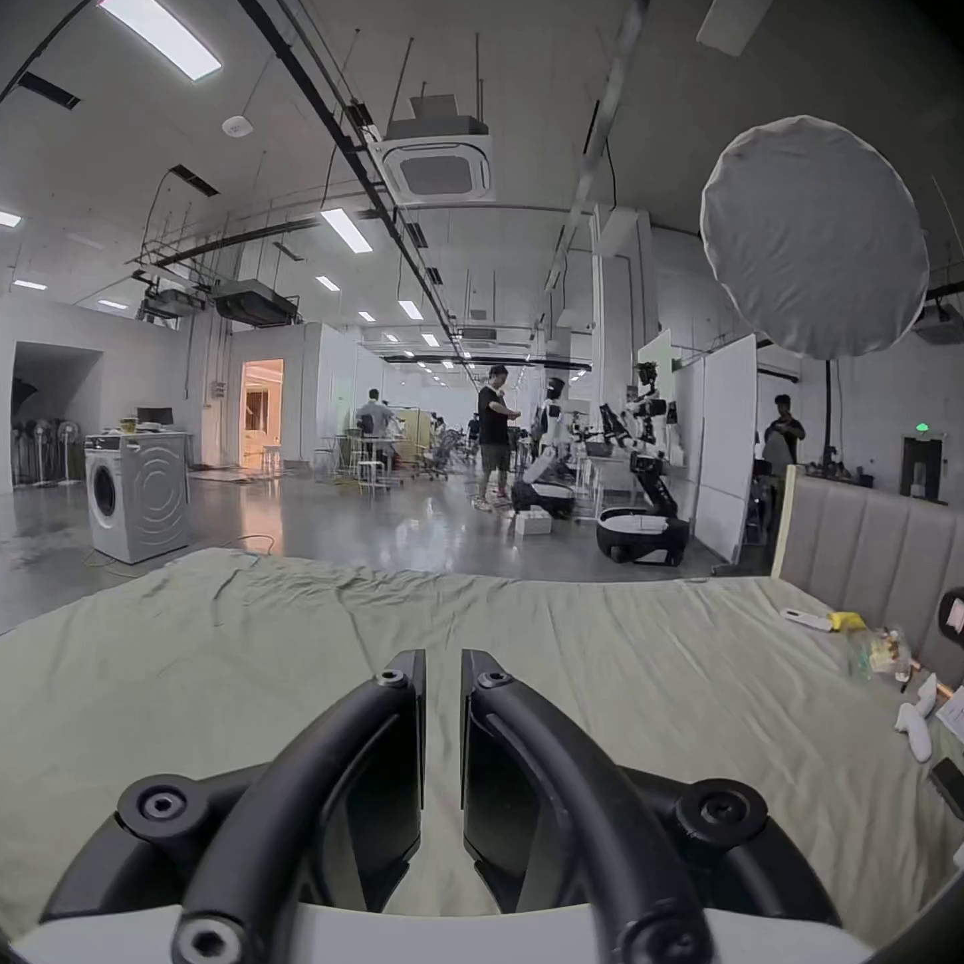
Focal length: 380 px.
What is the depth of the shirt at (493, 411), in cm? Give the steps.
True span: about 64.5 cm
Opposite edges: (493, 388), (493, 443)
Apparent span = 443 - 388 = 55 px
Distance = focal length * true span / apparent span = 380 * 64.5 / 55 = 445.6 cm
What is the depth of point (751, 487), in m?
2.151
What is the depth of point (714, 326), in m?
5.663
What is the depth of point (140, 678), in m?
0.439
